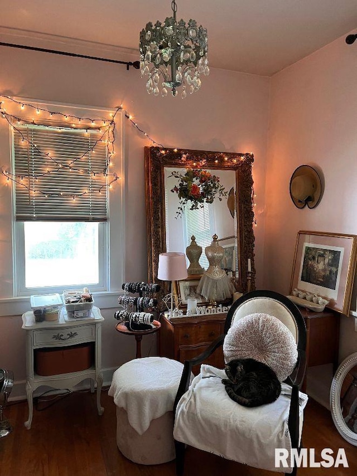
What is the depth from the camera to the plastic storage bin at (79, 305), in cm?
265.6
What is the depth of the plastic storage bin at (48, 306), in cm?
259.8
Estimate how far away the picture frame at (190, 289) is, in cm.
315.2
